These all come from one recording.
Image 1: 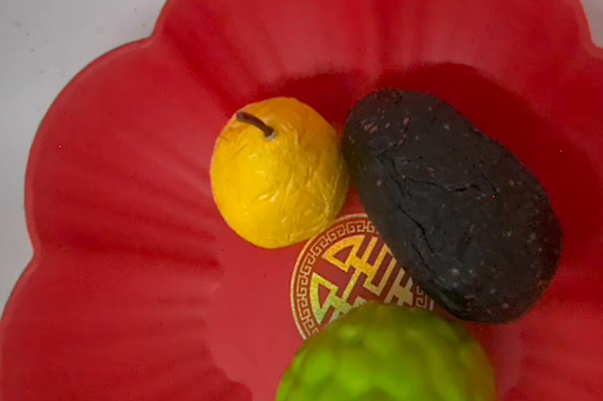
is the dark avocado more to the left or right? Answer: Right
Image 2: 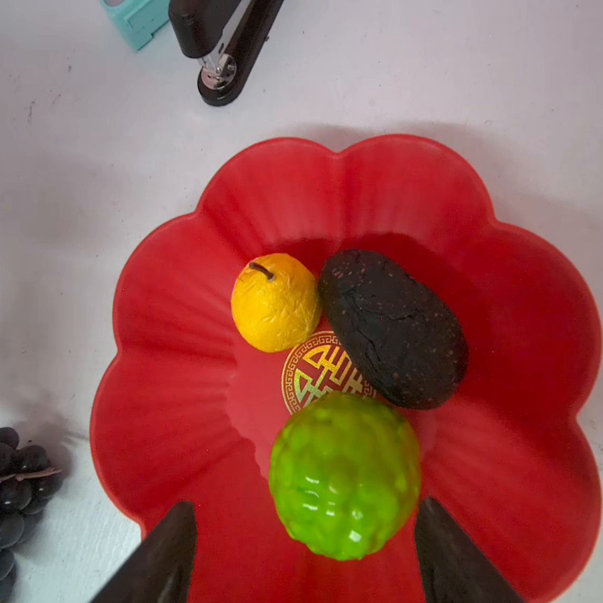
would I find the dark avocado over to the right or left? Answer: Right
